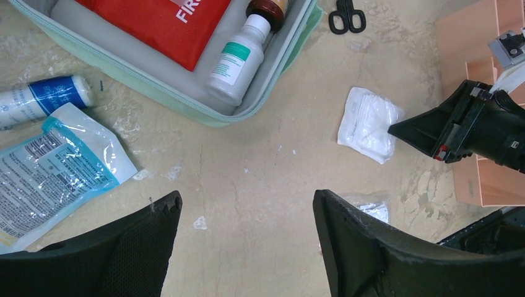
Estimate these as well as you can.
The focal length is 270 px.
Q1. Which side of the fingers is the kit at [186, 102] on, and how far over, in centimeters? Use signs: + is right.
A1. -6.2

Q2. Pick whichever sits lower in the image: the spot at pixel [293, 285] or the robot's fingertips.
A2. the spot at pixel [293, 285]

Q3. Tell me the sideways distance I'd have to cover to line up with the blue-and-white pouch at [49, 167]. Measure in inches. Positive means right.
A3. -7.8

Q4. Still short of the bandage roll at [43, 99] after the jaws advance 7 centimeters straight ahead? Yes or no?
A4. yes

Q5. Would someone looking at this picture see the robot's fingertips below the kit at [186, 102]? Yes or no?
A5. yes

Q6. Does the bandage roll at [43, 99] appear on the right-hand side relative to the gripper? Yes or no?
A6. no

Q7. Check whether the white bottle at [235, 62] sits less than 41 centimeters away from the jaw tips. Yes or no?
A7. yes

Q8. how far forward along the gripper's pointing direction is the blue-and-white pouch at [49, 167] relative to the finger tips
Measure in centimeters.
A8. 7.6

